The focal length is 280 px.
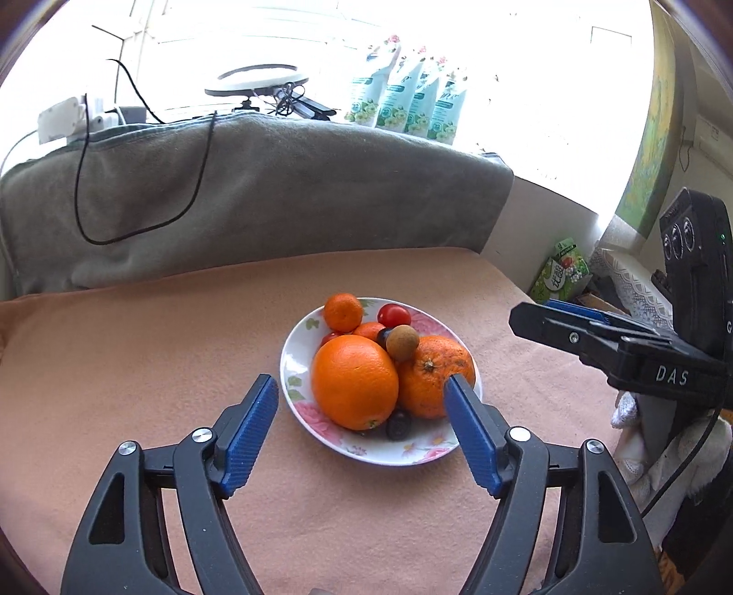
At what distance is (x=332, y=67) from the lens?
45.0 centimetres

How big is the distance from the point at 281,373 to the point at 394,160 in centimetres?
29.2

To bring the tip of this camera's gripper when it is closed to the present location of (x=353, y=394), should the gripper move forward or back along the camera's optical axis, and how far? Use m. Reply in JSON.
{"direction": "forward", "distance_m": 0.052}

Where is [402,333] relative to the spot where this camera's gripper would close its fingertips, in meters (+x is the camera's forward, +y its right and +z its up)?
(0.081, 0.031, 0.013)

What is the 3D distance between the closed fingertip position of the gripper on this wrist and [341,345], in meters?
0.078

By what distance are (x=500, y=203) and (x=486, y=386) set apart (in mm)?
360

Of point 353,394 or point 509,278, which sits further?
point 509,278

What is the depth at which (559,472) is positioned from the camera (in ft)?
0.180

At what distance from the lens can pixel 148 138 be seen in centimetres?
18.8

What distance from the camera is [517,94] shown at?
1085mm

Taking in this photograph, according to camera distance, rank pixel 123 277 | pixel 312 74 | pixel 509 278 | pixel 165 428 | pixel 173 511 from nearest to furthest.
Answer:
pixel 173 511, pixel 165 428, pixel 123 277, pixel 312 74, pixel 509 278

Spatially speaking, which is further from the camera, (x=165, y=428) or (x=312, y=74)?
(x=312, y=74)

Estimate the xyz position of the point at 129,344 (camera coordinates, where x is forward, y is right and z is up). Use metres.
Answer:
(0.219, -0.243, -0.043)

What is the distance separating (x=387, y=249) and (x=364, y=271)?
76mm

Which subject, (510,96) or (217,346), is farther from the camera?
(510,96)

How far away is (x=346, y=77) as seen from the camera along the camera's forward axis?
0.432m

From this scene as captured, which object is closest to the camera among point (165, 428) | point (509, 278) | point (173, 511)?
point (173, 511)

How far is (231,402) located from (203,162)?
236mm

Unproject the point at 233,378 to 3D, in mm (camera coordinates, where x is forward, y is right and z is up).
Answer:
(230, -115, -67)

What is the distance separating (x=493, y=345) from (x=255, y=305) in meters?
0.291

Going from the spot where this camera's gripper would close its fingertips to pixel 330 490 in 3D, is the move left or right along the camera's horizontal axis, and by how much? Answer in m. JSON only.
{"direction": "left", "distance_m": 0.022}

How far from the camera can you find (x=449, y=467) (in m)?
0.196

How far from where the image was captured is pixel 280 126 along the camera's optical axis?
0.256 metres

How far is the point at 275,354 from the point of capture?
26.2cm

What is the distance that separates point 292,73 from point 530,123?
5.219ft

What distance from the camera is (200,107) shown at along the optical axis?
27.73 inches

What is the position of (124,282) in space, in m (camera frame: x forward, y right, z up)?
(0.256, -0.292, 0.027)
